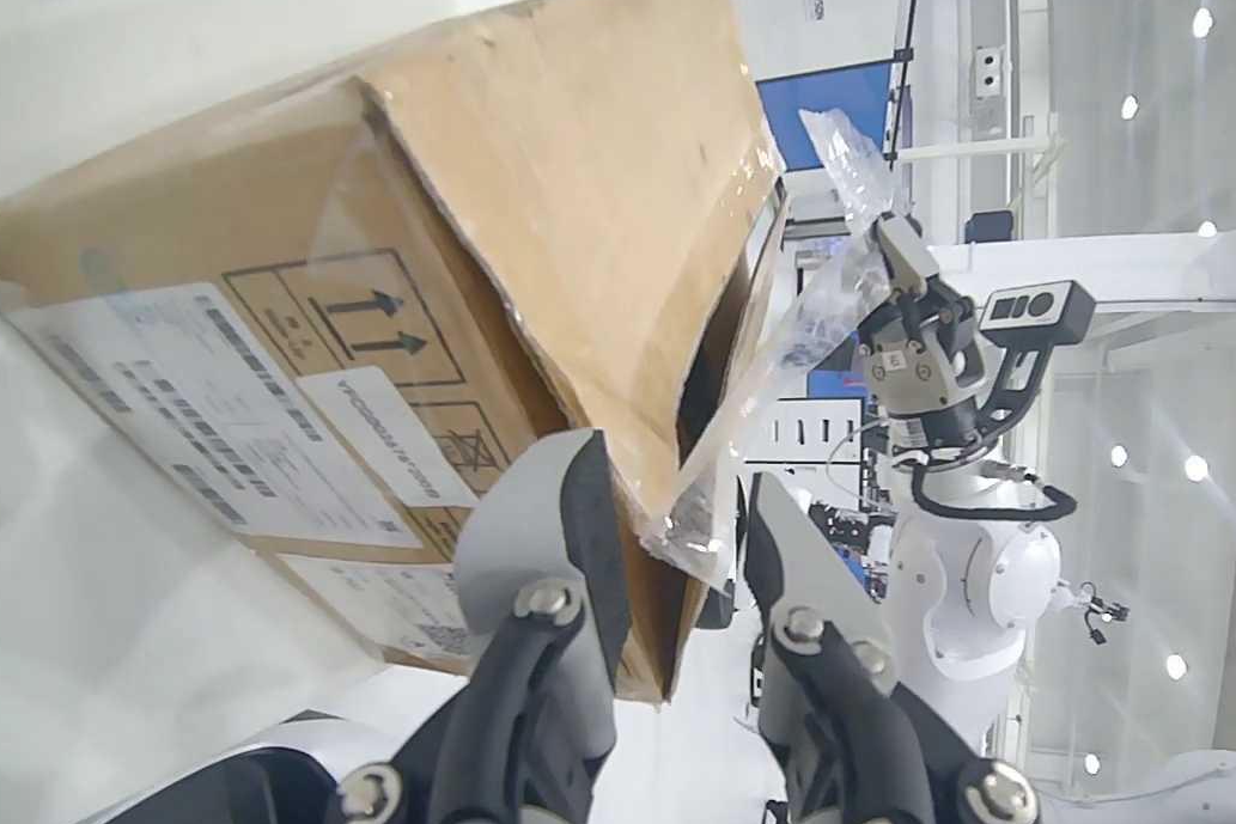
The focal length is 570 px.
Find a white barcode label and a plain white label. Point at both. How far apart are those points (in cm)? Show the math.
White barcode label: at (174, 364), depth ≈ 15.0 cm
Plain white label: at (365, 407), depth ≈ 14.5 cm
Offset in the image plane ≈ 5.9 cm
Depth offset = 15.0 - 14.5 = 0.5 cm
Straight-line distance = √(offset in the image plane² + depth offset²) = √(5.9² + 0.5²) = 5.9 cm
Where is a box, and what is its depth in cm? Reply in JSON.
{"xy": [333, 293], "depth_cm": 12.0}
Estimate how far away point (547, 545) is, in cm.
9.9
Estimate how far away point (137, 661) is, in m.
0.19
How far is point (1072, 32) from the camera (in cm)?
502.2
